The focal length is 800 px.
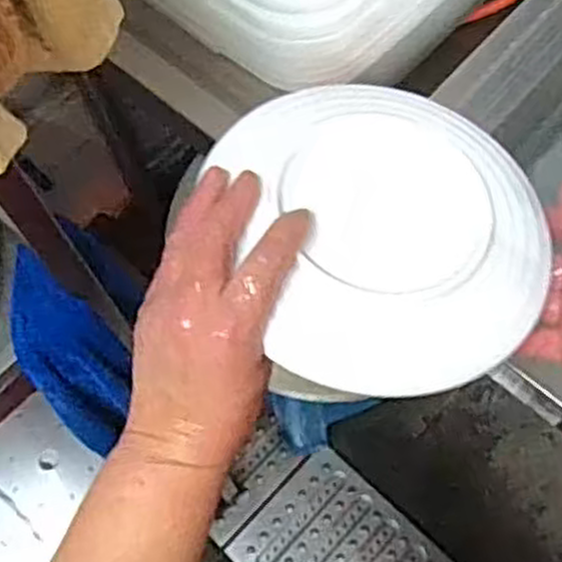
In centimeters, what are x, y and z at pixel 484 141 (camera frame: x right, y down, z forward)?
(12.1, -8.2, 46.6)

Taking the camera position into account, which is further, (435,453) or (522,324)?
(435,453)

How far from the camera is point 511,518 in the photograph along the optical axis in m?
1.30

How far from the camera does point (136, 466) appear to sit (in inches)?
15.65

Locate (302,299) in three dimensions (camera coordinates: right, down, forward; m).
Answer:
(0.011, 0.009, 0.408)

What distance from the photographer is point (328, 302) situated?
41.3 centimetres

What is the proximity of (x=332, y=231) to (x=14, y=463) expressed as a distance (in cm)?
75.5

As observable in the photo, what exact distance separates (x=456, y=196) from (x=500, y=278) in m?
0.05

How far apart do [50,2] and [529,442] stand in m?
1.13

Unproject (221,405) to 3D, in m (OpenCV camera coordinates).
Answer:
(-0.029, 0.061, 0.395)

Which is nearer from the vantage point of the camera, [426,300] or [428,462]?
[426,300]

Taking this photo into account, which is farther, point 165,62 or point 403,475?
point 403,475

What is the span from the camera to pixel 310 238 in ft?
1.37

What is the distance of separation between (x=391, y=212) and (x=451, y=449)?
38.72 inches

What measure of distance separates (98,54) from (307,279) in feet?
0.58

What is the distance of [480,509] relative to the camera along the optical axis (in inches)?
51.59

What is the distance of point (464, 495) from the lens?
131.9 centimetres

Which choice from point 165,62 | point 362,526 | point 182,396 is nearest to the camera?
point 182,396

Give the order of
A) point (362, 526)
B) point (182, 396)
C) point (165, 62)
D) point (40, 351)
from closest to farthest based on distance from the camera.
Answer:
1. point (182, 396)
2. point (40, 351)
3. point (165, 62)
4. point (362, 526)

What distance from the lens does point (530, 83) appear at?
0.70 m

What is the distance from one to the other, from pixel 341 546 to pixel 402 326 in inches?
37.88

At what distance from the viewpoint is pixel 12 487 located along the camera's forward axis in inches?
40.09

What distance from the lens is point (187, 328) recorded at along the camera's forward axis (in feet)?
1.27
